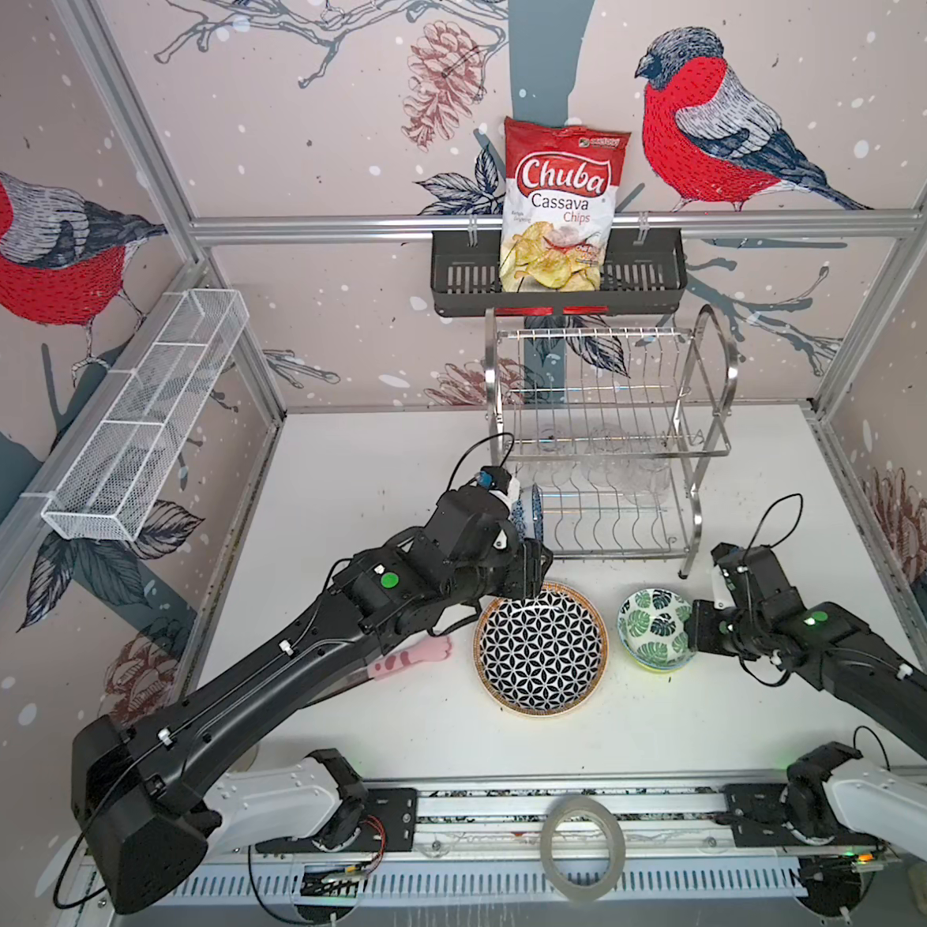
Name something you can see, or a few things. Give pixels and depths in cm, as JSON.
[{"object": "Chuba cassava chips bag", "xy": [560, 180], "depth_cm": 84.2}, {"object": "grey tape roll", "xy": [556, 810], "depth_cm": 72.0}, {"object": "white wire mesh basket", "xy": [110, 483], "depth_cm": 71.8}]
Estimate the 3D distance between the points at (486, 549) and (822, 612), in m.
0.369
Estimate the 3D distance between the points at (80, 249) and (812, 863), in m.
1.223
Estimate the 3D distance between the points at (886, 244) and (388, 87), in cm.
85.6
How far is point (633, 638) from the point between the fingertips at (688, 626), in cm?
8.3
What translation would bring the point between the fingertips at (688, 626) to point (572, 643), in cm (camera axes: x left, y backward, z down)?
17.0, -2.0, 3.3
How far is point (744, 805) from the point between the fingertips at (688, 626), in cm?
23.2
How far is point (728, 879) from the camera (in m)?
0.705
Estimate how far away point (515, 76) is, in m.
0.824
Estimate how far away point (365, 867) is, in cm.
71.4
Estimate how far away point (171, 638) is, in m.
0.918
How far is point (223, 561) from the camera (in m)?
1.061
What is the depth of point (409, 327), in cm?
112.0
